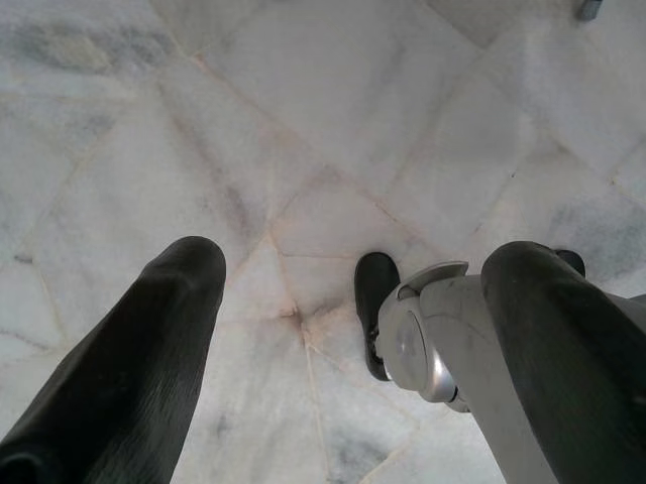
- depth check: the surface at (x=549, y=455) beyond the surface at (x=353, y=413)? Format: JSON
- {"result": false}
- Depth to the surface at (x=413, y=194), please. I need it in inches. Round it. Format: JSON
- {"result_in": 24}
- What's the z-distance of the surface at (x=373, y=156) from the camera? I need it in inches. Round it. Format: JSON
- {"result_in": 24}
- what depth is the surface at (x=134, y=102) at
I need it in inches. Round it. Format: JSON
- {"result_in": 24}
